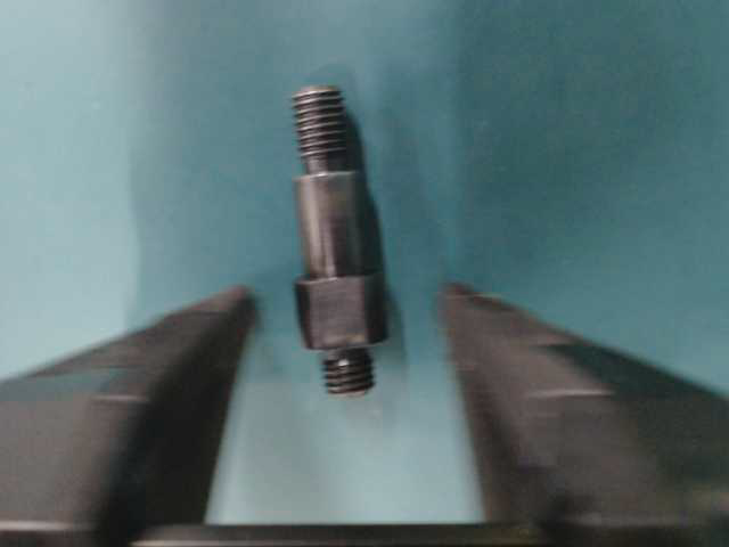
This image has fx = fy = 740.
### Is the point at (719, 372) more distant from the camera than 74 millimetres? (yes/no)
Yes.

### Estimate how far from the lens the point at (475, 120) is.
About 15.8 centimetres.

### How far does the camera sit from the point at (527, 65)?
About 15.5 centimetres.

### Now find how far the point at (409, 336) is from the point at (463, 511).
About 4.4 centimetres.

